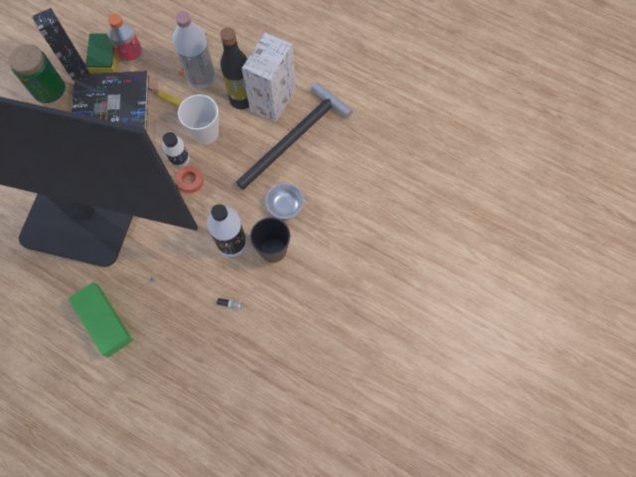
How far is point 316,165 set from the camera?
1324 mm

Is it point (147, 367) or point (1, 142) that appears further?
point (147, 367)

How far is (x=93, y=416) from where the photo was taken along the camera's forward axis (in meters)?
1.143

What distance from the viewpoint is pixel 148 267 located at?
1.244m

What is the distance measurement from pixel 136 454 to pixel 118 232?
0.455 metres

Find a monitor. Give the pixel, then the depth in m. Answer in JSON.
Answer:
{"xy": [84, 176], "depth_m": 0.978}

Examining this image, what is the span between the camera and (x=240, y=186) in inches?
50.71

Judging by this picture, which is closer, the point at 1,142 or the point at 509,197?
the point at 1,142

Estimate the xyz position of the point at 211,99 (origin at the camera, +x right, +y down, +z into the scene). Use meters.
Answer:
(-0.232, -0.301, 1.276)

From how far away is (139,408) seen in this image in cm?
114.8

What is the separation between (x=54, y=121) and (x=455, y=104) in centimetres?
90.6

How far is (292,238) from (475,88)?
1.864 ft

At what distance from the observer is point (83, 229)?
126.2 centimetres

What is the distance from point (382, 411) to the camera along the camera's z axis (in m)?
1.147

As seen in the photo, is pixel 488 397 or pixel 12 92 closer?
pixel 488 397

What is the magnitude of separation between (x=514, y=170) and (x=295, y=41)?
1.987 ft

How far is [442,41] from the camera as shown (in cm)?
143.6

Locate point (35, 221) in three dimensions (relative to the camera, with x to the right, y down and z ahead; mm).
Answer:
(-610, -38, 1268)
